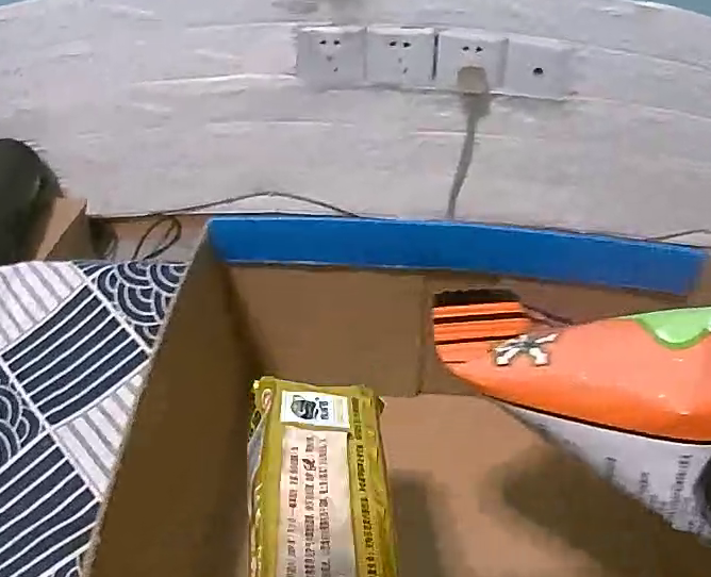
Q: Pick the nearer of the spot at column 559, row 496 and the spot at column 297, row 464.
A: The spot at column 297, row 464.
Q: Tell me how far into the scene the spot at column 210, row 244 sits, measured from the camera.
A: Around 28.1 cm.
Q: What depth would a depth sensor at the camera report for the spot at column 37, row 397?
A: Around 34.4 cm.
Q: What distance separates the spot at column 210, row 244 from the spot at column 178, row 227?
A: Around 75.6 cm.
